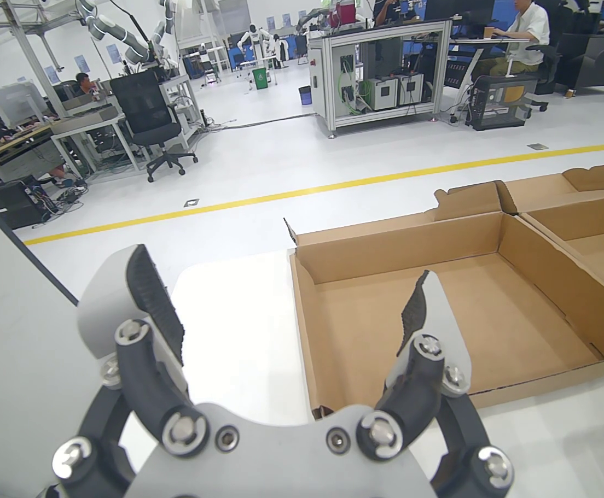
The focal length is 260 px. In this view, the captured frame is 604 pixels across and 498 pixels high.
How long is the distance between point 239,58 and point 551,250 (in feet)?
23.422

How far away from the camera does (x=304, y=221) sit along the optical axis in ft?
5.879

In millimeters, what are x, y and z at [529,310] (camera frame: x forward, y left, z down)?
(326, -282, 76)

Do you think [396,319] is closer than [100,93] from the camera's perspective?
Yes

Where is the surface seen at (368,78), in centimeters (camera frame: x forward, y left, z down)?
(286.5, -71.6, -183.3)

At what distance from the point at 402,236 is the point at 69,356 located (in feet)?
2.117

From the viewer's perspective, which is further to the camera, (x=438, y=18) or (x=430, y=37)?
(x=430, y=37)

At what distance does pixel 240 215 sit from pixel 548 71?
359.1cm

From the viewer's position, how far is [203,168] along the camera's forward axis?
2784 mm

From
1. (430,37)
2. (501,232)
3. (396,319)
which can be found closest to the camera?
(396,319)

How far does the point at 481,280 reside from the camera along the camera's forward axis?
375 millimetres

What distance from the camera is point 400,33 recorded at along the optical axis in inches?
97.88

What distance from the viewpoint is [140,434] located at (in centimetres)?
26.0

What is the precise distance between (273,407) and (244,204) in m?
1.903

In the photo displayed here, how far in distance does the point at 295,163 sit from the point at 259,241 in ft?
3.791

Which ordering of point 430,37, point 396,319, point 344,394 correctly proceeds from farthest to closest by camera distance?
point 430,37, point 396,319, point 344,394

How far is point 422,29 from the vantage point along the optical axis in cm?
246.5

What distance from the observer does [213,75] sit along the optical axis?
575.4 centimetres

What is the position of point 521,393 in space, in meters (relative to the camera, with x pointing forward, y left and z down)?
(0.234, -0.201, 0.131)

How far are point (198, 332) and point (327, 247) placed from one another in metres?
0.229

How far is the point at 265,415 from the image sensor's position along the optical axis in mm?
278

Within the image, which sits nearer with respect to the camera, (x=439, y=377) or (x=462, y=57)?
(x=439, y=377)

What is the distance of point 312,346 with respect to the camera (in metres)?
0.260
